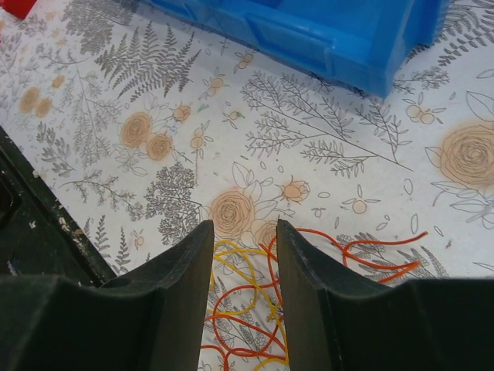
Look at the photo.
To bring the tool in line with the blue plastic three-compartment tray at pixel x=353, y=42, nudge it right.
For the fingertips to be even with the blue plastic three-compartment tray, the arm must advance ten centimetres.
